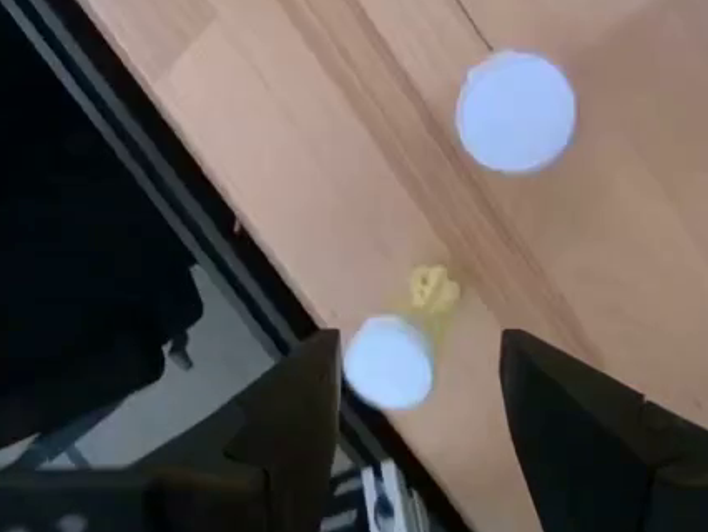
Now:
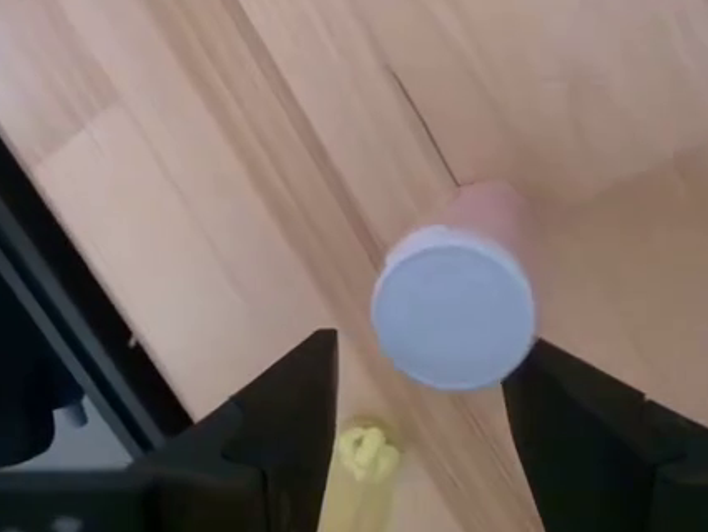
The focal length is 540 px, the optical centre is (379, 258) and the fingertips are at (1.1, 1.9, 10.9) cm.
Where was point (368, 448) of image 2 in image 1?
[433, 282]
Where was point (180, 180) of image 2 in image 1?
[268, 76]
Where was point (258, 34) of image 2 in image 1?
out of view
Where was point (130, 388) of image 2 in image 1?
[245, 267]
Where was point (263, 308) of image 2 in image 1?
[344, 182]
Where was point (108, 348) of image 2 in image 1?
[222, 231]
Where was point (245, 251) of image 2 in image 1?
[324, 132]
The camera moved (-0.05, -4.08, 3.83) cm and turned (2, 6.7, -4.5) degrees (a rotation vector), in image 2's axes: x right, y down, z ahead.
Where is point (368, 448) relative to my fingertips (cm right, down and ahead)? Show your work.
Same point in image 1: (433, 282)
Lens distortion: small
With the camera's turn undone = (433, 282) rotated by (-2, -6.7, 4.5) degrees = (367, 302)
Parallax in y = 302 - 448 = -146 px
Pixels from centre = 302 - 258 = 44 px
Depth = (focal length · move down - pixels from centre · move ahead) / parallax = (540 · (-4.08) - 44 · 3.83) / (-146) = (-2203.2 - 168.52) / (-146) = -2371.72 / (-146) = 16.2 cm
Right of the camera = (x - centre x) · depth / focal length = (368 - 379) · 16.2 / 540 = -0.3 cm
Down from the camera = (y - centre y) · depth / focal length = (448 - 258) · 16.2 / 540 = 5.7 cm
From the fingertips = (right, down, depth) - fingertips = (-0.3, 5.7, 16.2) - (1.1, 1.9, 10.9) = (-1.4, 3.8, 5.3) cm
If I closed now, would that point be between the fingertips? no
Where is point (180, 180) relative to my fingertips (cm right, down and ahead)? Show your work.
Same point in image 1: (268, 76)
Lens distortion: small
With the camera's turn undone = (268, 76) rotated by (-2, -6.7, 4.5) degrees = (216, 81)
Parallax in y = 81 - 180 = -99 px
Pixels from centre = 81 - 258 = -177 px
Depth = (focal length · move down - pixels from centre · move ahead) / parallax = (540 · (-4.08) - (-177) · 3.83) / (-99) = (-2203.2 - (-677.91)) / (-99) = -1525.29 / (-99) = 15.4 cm
Right of the camera = (x - centre x) · depth / focal length = (180 - 379) · 15.4 / 540 = -5.7 cm
Down from the camera = (y - centre y) · depth / focal length = (180 - 258) · 15.4 / 540 = -2.2 cm
From the fingertips = (right, down, depth) - fingertips = (-5.7, -2.2, 15.4) - (1.1, 1.9, 10.9) = (-6.8, -4.1, 4.5) cm
If I closed now, would that point be between the fingertips? no
